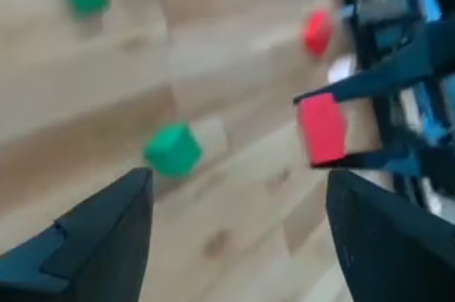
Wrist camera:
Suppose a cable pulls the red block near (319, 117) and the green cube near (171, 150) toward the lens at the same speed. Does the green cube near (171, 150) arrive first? no
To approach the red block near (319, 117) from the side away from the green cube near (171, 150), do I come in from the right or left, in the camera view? right
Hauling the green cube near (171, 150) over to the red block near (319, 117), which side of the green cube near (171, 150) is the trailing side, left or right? left
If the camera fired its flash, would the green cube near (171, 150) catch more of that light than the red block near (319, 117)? no
